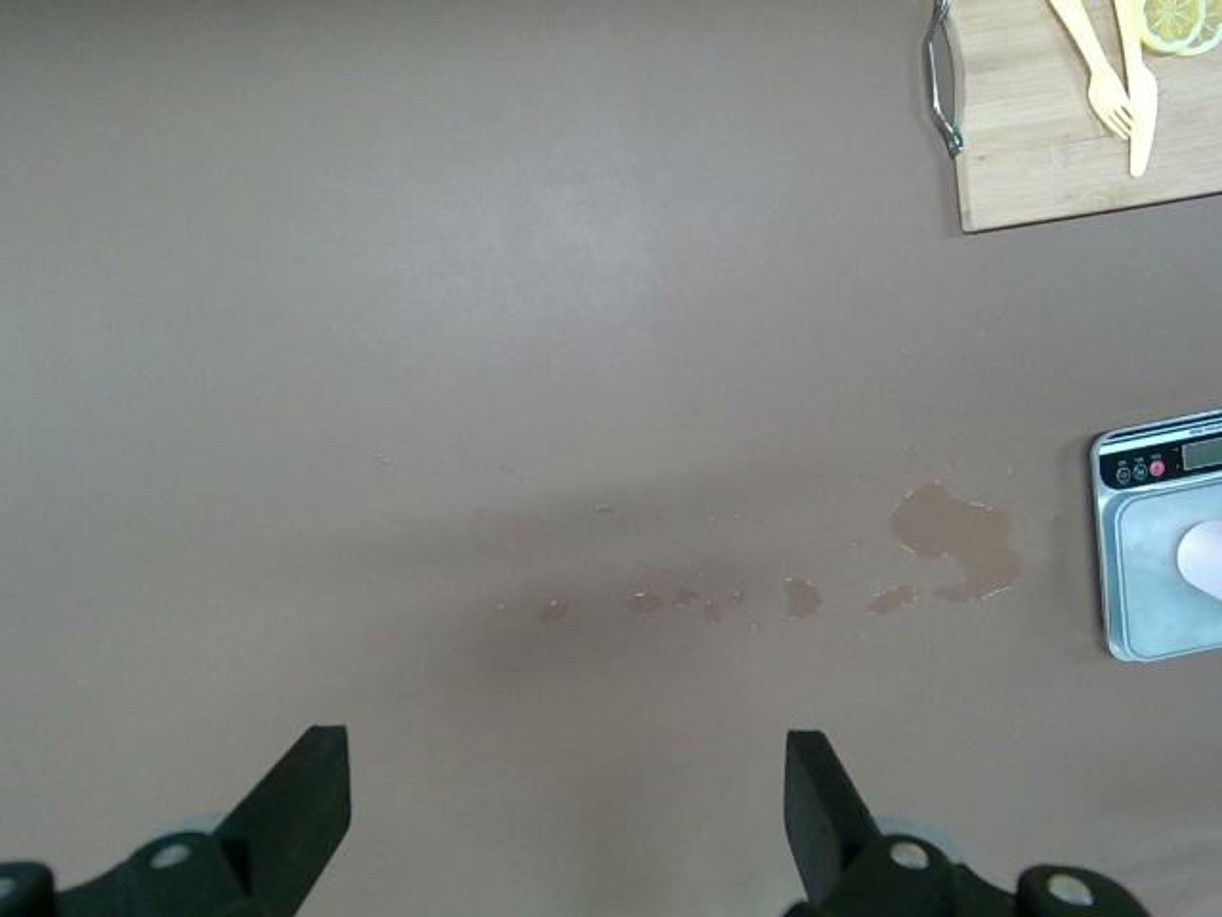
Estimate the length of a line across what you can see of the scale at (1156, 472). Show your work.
True span: about 20.0 cm
Edge pixels: (1156, 423), (1156, 660)
Apparent span = 660 - 423 = 237 px
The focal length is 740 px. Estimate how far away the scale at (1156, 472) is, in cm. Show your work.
Depth = focal length * true span / apparent span = 740 * 20.0 / 237 = 62.4 cm
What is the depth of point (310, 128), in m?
0.544
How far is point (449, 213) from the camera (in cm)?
56.0
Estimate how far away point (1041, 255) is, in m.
0.593
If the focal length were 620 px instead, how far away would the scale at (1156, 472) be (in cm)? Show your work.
Depth = focal length * true span / apparent span = 620 * 20.0 / 237 = 52.3 cm
